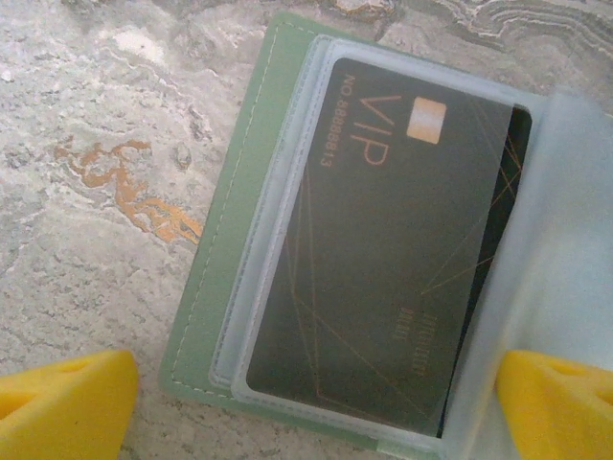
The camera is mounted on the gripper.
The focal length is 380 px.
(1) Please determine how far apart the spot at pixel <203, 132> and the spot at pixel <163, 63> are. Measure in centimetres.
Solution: 2.5 centimetres
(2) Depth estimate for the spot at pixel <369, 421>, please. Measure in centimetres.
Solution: 8.8 centimetres
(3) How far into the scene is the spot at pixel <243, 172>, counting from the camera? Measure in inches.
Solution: 4.2 inches
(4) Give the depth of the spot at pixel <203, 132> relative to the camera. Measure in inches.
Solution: 4.3 inches
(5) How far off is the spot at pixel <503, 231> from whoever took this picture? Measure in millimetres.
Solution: 94 millimetres
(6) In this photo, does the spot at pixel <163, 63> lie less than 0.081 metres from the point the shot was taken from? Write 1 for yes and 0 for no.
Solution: 0
